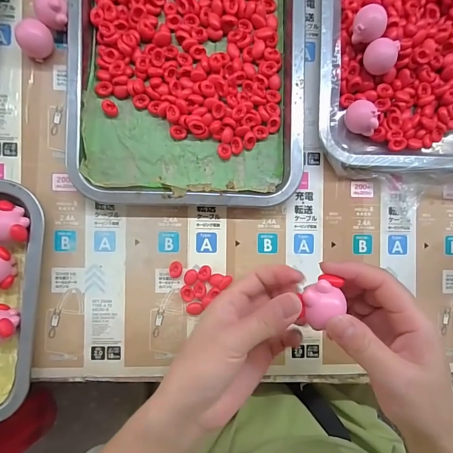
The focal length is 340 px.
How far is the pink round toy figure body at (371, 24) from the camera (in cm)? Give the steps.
Edge pixels: (369, 3), (369, 43)
True size ≈ 3.6 cm
Apparent size = 43 − 3 = 40 px
Depth = focal length × true size ÷ apparent size = 340 × 3.6 ÷ 40 = 30.6 cm
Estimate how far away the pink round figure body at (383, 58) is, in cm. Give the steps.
Edge pixels: (381, 37), (381, 75)
True size ≈ 3.6 cm
Apparent size = 75 − 37 = 38 px
Depth = focal length × true size ÷ apparent size = 340 × 3.6 ÷ 38 = 32.2 cm
